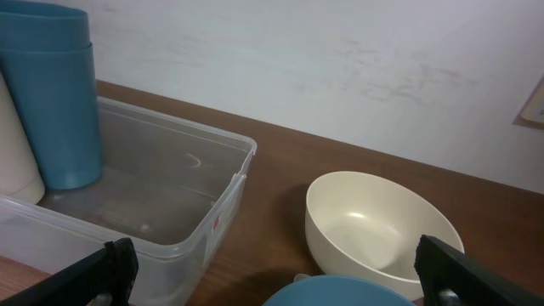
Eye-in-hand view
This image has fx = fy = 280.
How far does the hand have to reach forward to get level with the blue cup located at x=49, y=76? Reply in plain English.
The gripper's remaining advance to be level with the blue cup located at x=49, y=76 is 0.196 m.
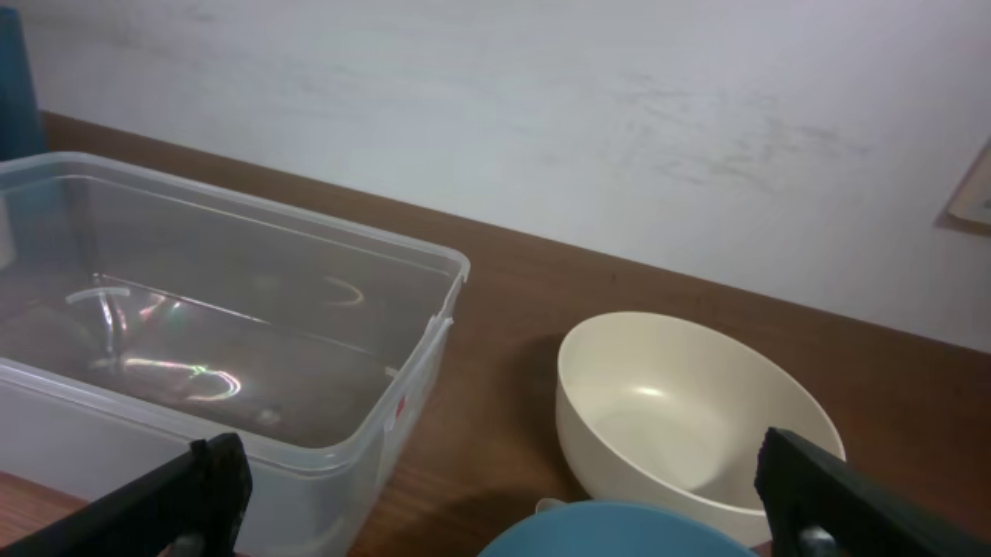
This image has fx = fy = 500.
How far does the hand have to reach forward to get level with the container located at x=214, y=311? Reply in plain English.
The gripper's remaining advance to be level with the container located at x=214, y=311 is 0.273 m.
